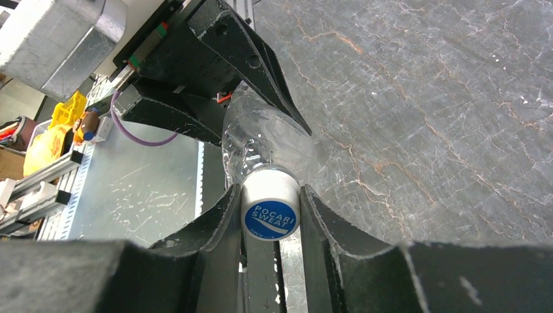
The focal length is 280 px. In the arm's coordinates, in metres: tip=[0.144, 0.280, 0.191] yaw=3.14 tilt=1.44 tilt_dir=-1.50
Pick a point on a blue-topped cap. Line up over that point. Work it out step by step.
Blue-topped cap: at (270, 216)
Going straight down, the gripper lands at: (355, 254)
Error right in the image ≈ 0.003 m
Error up in the image ≈ -0.018 m, ignoring height (the point only appears above the landing spot because of the viewpoint)
Image right, in the arm's axes = (cos(yaw), sin(yaw)) = (cos(3.14), sin(3.14)) = (-1.000, 0.002)
Image up, in the arm's axes = (-sin(yaw), cos(yaw)) = (-0.002, -1.000)
Move = error right * image right + error up * image up = 0.003 * (-1.000, 0.002) + (-0.018) * (-0.002, -1.000) = (-0.003, 0.018) m
New position = tip + move = (0.144, 0.280) + (-0.003, 0.018) = (0.141, 0.298) m
Distance to move = sqrt((-0.003)^2 + 0.018^2) = 0.018 m
Lined up before moving (within 0.02 m)? 0.018 < 0.02, so yes
